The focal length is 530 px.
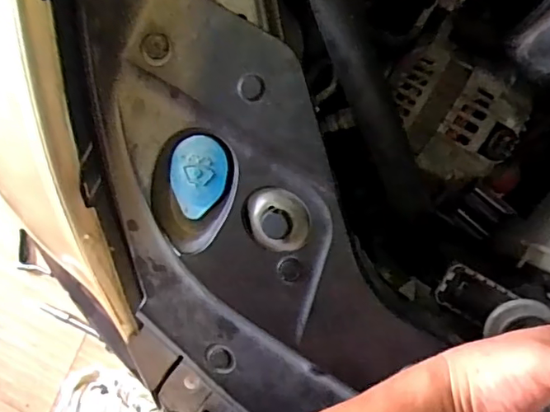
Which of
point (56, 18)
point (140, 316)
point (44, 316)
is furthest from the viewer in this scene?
point (44, 316)

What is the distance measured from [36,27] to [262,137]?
6.86 inches

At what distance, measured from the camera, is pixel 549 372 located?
0.31 m

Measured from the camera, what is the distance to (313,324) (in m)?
0.40

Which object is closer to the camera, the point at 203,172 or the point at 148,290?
the point at 203,172

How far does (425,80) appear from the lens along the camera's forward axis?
0.50 m

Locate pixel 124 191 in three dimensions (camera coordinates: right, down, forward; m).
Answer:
(-0.122, -0.012, 0.427)

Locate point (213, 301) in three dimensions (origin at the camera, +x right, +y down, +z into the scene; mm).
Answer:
(-50, 78, 430)

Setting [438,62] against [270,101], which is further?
[438,62]

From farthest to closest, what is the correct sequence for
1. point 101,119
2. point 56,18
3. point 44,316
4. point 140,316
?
point 44,316, point 140,316, point 101,119, point 56,18

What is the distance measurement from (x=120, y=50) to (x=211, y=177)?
0.376ft

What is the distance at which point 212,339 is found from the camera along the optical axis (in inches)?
17.39

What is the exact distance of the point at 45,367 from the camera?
1360 mm

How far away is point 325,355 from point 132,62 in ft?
0.86

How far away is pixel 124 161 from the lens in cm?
41.5

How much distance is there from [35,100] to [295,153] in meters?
0.19

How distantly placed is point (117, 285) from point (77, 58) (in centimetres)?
19.8

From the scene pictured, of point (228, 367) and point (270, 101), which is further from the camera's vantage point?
point (228, 367)

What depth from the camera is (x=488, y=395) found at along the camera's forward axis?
1.076 feet

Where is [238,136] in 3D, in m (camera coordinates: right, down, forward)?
(-0.026, -0.050, 0.384)

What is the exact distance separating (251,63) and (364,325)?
206 millimetres

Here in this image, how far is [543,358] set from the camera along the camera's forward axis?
0.31 meters

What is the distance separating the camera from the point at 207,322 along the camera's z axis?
0.44 m
